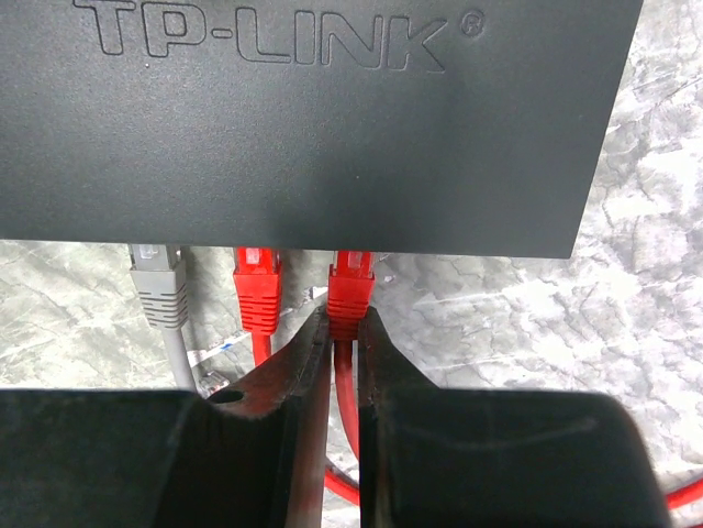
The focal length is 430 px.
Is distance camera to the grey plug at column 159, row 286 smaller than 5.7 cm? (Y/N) N
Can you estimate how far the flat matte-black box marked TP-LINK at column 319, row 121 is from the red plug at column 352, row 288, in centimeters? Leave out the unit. 4.9
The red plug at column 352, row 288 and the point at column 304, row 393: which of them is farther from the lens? red plug at column 352, row 288
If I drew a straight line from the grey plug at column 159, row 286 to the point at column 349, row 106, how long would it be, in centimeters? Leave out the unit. 7.5
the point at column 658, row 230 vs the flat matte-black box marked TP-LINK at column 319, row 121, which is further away point at column 658, row 230
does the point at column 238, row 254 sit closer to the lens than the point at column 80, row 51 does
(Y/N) N
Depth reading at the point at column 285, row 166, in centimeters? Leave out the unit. 10.2
